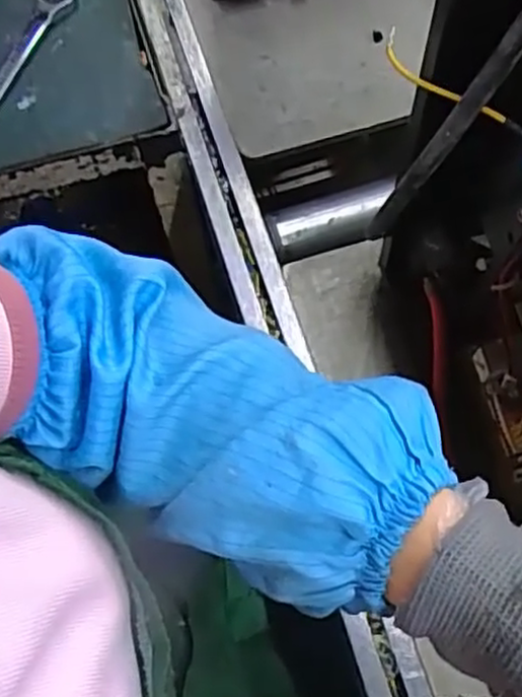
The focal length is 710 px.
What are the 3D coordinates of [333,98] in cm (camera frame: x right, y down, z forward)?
(6.4, -21.4, 61.5)

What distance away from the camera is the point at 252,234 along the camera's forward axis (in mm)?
582

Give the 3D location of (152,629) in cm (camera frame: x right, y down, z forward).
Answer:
(-4.3, 11.3, 28.6)

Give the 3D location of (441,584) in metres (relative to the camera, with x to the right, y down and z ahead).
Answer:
(0.062, 0.082, 0.241)

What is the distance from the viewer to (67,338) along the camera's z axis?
29.5cm

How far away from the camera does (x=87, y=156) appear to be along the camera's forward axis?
58.2 cm

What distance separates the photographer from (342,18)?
25.62 inches

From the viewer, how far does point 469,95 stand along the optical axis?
0.31 meters

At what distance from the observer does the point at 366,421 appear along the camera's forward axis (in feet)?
0.88

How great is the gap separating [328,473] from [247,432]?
1.41 inches

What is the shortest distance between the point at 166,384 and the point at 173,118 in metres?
0.35

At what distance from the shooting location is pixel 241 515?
0.27 m

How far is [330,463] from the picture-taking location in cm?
26.0

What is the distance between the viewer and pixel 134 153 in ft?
1.94
